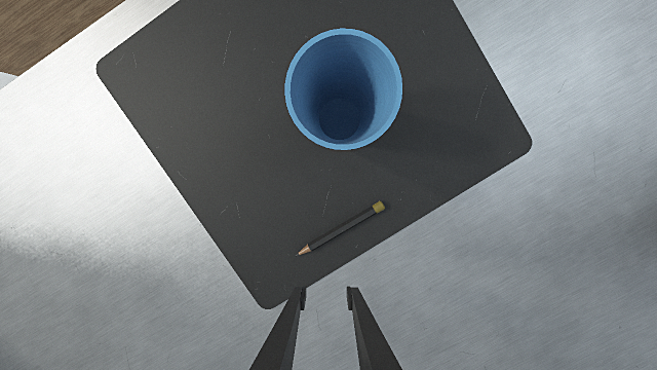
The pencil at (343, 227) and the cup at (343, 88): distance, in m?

0.130

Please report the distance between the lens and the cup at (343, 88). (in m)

0.226

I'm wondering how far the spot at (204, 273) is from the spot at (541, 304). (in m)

0.359

